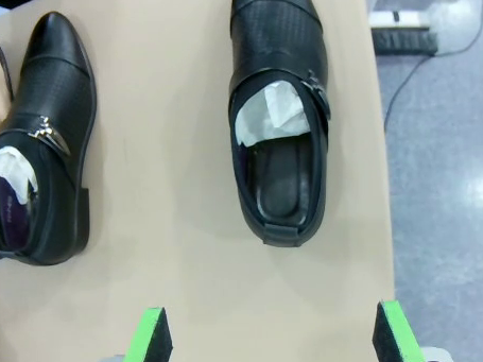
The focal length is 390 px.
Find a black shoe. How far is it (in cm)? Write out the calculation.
Position in the image: (277, 31)
Edges: (230, 101), (326, 101)
Apparent span = 326 - 230 = 96 px
Physical span ≈ 7.2 cm
Distance from the camera = focal length * physical span / apparent span = 390 * 7.2 / 96 = 29.2 cm
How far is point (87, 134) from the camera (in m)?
0.367
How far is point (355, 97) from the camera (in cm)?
35.1
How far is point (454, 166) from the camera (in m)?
1.195
